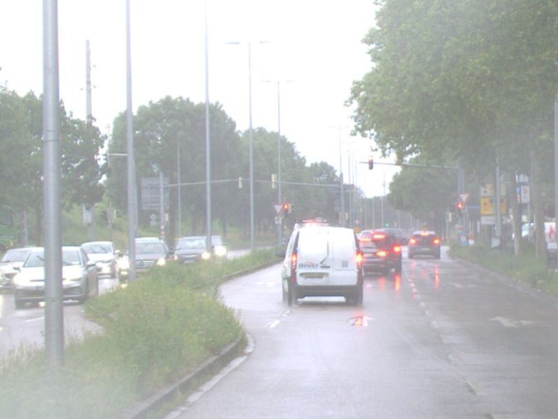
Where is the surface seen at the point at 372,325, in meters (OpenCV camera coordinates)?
(2.16, 2.67, 55.29)

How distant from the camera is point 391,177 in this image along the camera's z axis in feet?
182

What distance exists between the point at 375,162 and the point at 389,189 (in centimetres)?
73

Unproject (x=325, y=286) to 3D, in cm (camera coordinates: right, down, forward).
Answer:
(108, 178, 5523)

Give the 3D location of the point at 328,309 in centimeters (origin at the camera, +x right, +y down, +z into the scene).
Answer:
(115, 231, 5541)

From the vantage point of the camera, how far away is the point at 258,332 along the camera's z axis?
33307 millimetres

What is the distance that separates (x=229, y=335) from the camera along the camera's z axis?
3007cm

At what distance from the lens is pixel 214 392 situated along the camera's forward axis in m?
23.3

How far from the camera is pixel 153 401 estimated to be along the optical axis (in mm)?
20063

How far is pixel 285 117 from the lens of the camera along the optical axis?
5532 centimetres

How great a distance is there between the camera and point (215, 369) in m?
24.9

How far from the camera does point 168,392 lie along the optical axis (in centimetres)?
2103

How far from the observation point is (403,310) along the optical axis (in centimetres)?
5528
